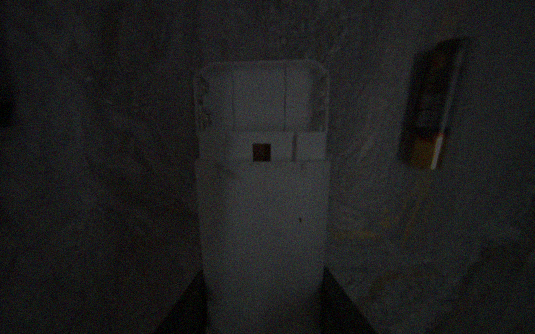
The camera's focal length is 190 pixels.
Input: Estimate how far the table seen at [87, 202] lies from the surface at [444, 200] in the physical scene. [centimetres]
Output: 17.7 centimetres.
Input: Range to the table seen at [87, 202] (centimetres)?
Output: 10.1 centimetres.
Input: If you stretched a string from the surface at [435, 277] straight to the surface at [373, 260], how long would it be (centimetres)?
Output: 3.1 centimetres.
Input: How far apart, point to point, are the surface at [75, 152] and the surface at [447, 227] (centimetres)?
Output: 18.3 centimetres.
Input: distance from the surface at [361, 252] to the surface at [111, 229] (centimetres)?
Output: 13.2 centimetres.
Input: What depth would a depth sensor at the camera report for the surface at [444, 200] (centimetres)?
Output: 8.4 centimetres.
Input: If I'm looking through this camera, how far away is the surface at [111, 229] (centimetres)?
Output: 10.3 centimetres.
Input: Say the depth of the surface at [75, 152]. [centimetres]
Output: 9.5 centimetres.
